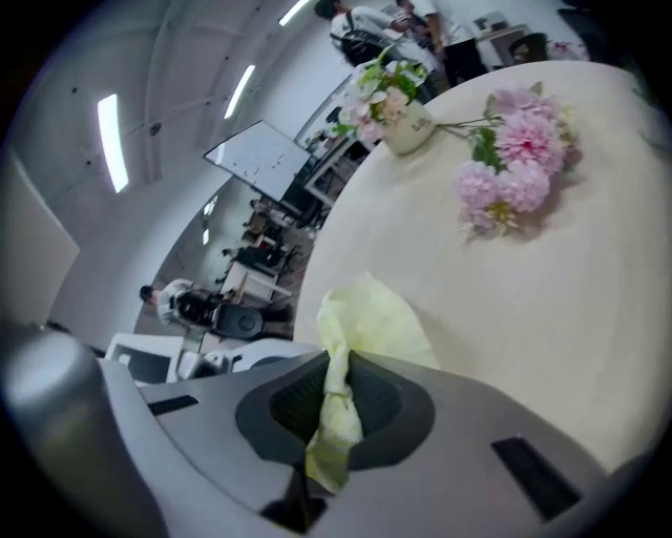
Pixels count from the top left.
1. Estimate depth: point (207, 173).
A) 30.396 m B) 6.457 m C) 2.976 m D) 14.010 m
C)
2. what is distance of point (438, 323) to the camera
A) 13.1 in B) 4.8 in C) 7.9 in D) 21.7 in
B)
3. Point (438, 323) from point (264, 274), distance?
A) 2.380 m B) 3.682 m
B)
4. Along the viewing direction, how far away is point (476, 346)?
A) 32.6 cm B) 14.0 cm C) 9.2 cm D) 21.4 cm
C)
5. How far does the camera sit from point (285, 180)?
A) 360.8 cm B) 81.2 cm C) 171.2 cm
C)
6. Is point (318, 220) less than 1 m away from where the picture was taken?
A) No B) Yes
A)
